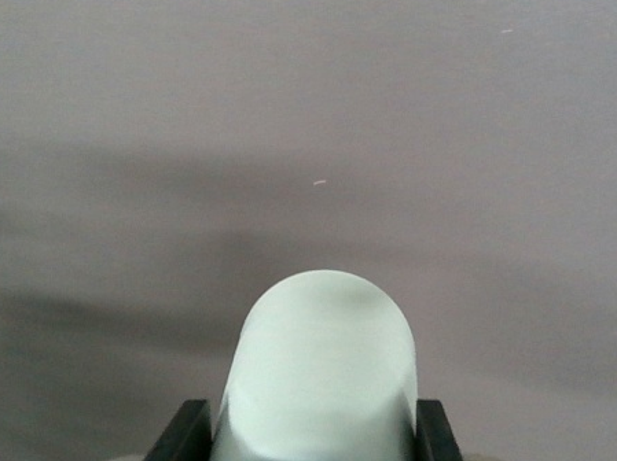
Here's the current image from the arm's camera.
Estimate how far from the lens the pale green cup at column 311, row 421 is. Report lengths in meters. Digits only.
0.132
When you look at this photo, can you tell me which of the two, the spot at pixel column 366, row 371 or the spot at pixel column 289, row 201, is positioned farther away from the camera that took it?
spot at pixel column 289, row 201
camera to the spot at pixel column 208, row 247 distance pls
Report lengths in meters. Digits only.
0.357
